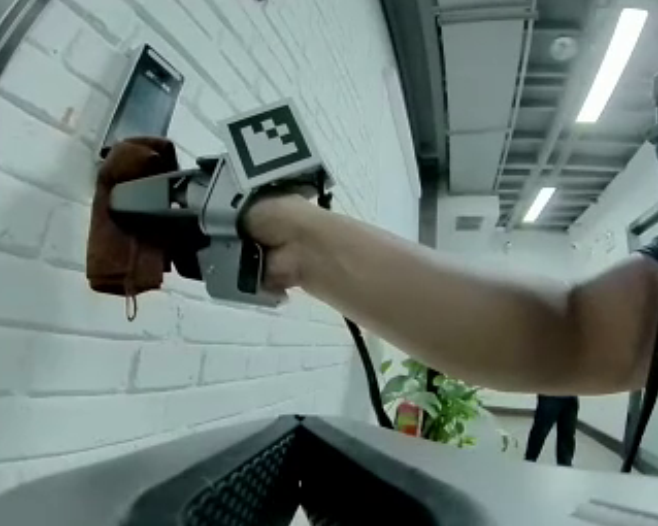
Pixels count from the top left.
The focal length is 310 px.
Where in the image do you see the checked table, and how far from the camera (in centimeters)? no checked table in view
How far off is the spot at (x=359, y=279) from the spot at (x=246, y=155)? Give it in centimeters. 12.4
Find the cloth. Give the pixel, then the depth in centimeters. (x=124, y=221), 24.2 cm
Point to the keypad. (x=143, y=97)
